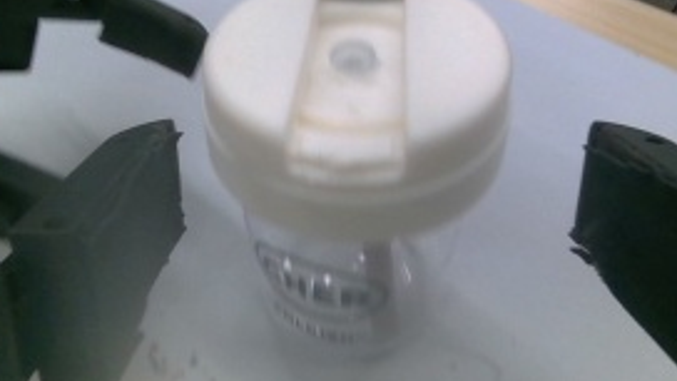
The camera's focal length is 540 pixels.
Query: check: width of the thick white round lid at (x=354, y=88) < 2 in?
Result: No.
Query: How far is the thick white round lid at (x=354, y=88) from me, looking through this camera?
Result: 12.5 cm.
